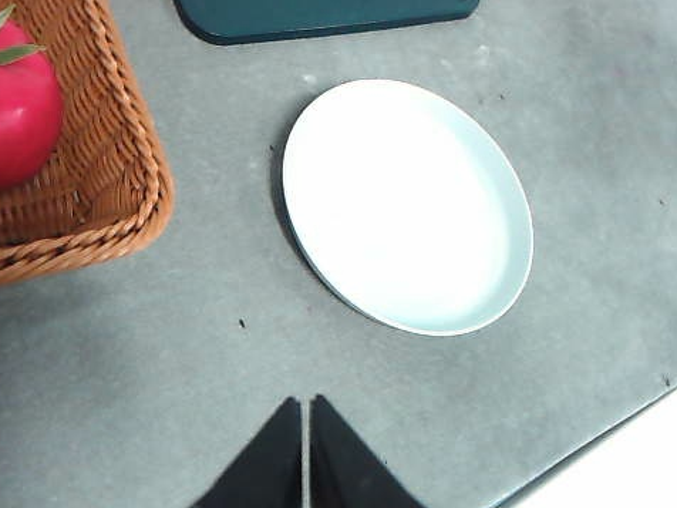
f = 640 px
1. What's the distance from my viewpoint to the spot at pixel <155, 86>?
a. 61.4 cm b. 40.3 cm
b
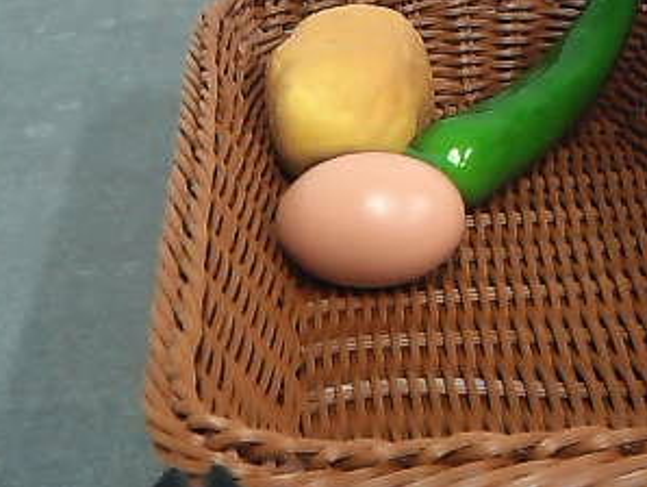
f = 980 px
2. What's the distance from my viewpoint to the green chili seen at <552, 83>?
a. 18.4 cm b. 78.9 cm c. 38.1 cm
c
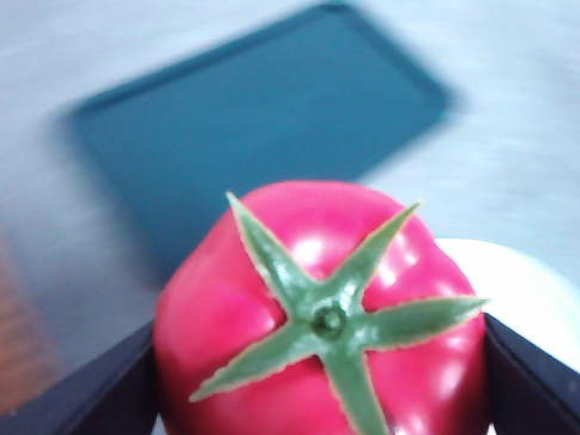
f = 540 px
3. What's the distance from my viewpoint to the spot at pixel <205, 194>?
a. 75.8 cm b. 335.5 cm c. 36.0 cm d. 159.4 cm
c
